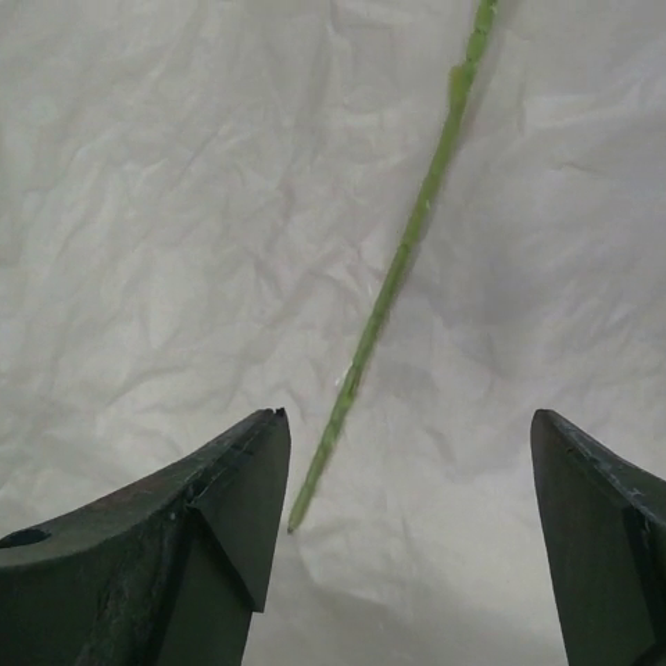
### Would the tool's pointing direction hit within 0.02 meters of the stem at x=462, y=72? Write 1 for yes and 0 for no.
0

